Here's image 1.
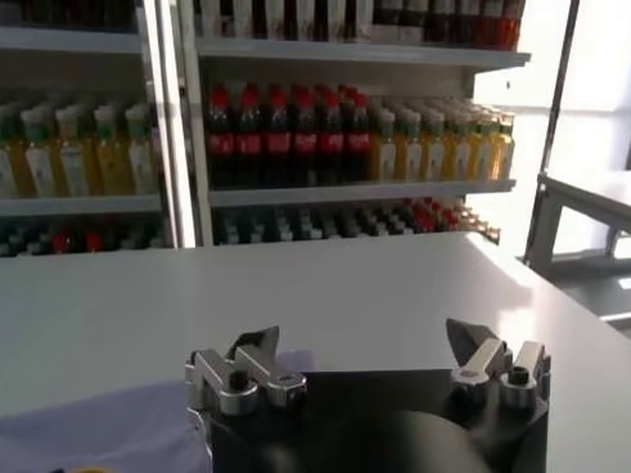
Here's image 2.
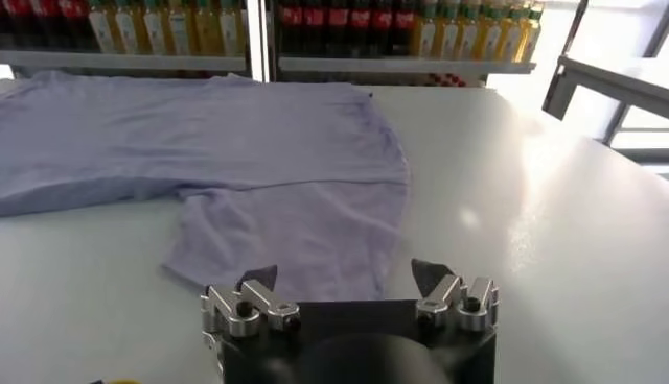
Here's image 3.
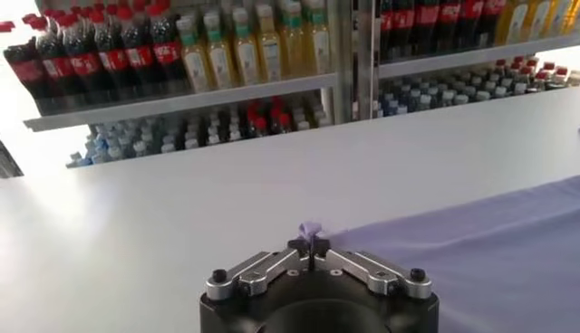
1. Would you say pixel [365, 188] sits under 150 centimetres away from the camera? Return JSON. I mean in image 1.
{"answer": true}
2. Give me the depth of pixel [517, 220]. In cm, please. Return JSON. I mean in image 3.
{"answer_cm": 23.4}
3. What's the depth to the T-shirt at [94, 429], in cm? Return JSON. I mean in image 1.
{"answer_cm": 30.3}
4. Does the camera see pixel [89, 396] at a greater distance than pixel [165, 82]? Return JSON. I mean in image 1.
{"answer": false}
